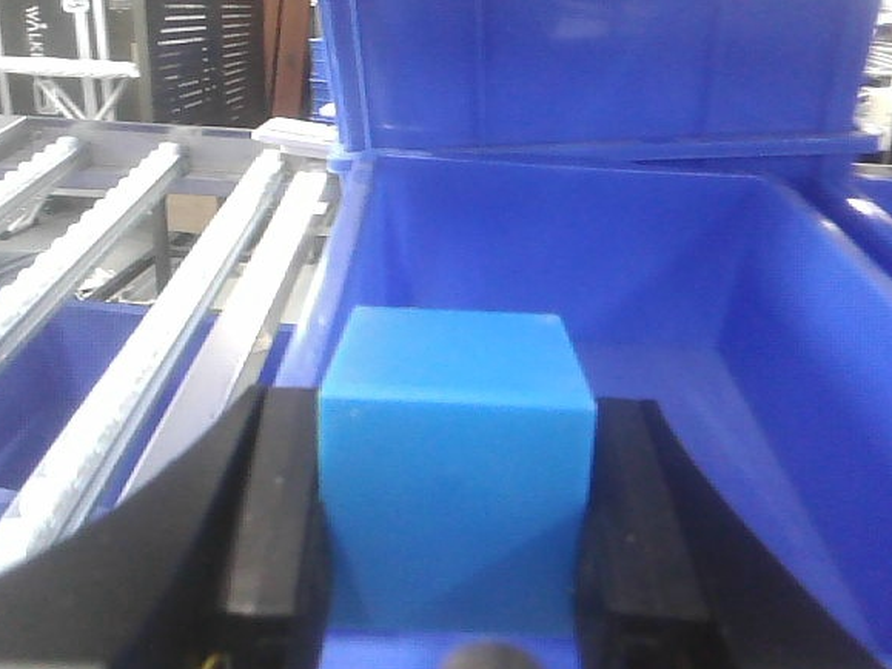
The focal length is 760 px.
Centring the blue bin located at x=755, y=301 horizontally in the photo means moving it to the left.
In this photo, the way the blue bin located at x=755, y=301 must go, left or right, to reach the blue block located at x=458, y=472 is left.
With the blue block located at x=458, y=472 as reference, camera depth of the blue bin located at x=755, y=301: farther.
